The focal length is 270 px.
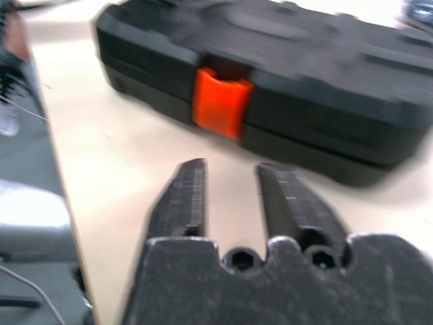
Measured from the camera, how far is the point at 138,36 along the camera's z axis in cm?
17.3

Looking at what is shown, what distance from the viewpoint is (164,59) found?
16.8 cm

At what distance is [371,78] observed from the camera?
14.6 centimetres

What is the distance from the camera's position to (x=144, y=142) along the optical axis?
18.7 cm

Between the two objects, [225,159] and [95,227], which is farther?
[225,159]

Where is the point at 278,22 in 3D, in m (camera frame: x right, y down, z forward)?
(0.046, -0.100, 0.195)

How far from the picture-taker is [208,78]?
0.152 metres

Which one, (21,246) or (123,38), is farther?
(21,246)

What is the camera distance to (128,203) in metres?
0.155

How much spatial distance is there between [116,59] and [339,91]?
14.9cm

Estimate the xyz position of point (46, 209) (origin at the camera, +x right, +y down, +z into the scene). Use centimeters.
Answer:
(-22.4, 6.7, 35.2)

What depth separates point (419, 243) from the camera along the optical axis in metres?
0.150

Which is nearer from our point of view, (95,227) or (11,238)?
(95,227)

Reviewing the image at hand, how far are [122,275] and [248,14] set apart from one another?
0.636ft

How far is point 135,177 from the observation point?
0.547 ft

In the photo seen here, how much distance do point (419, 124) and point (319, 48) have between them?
0.240ft

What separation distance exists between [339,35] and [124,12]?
0.153 metres

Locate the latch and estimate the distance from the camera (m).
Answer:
[218,102], 0.156 m
